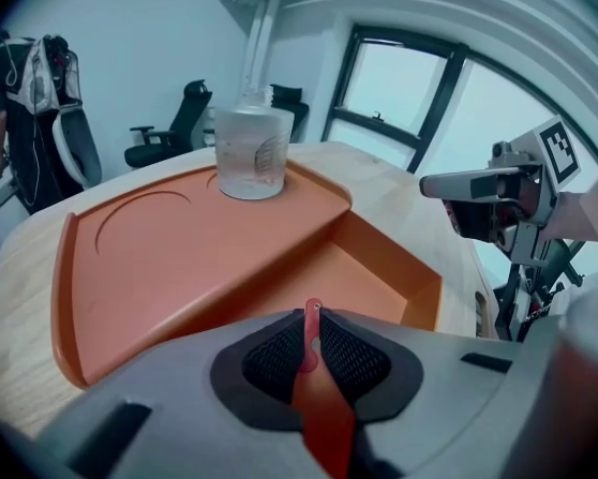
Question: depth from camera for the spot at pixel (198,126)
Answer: 54.8 inches.

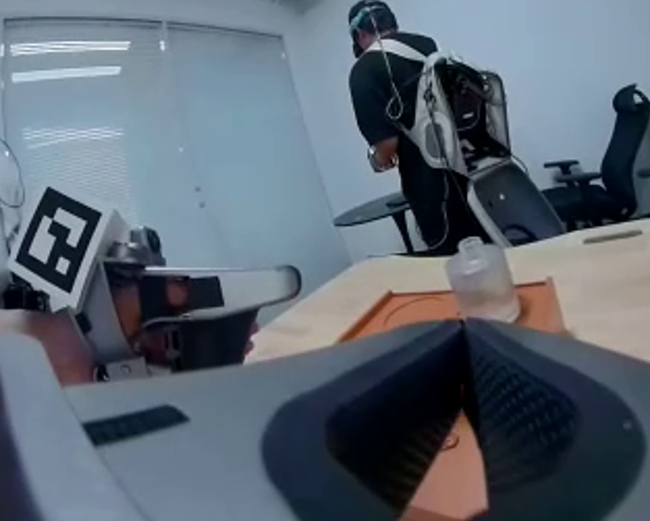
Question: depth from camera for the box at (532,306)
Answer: 11.8 inches.

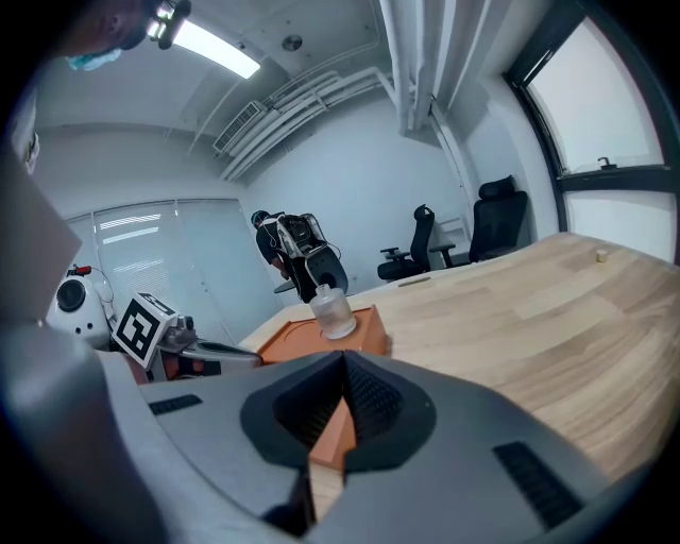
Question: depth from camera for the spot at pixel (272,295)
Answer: 102.5 inches.

